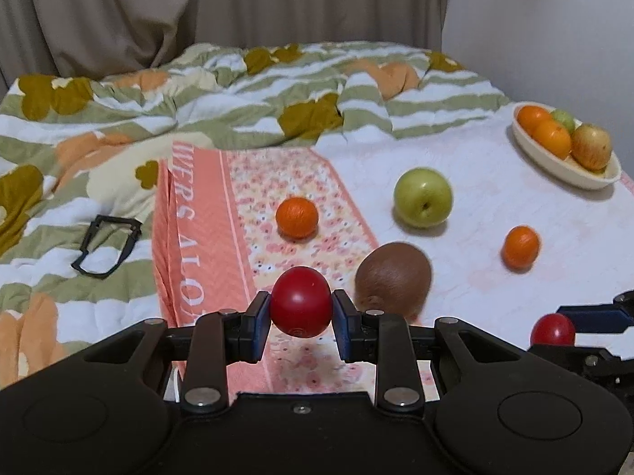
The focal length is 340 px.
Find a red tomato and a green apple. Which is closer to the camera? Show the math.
Red tomato: pixel (300, 304), depth ≈ 13.8 cm
Green apple: pixel (423, 194), depth ≈ 27.0 cm
Comparison: 13.8 < 27.0
Closer to the camera: red tomato
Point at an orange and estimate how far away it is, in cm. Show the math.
Pixel: (295, 216)
Opposite edges: (275, 217), (318, 217)
Apparent size = 318 - 275 = 43 px
True size ≈ 3.6 cm
Depth = focal length × true size / apparent size = 340 × 3.6 / 43 = 28.5 cm
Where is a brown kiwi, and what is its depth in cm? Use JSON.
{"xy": [393, 279], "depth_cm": 21.9}
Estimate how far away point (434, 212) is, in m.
0.273
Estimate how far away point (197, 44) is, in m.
1.146
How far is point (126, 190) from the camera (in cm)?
59.4
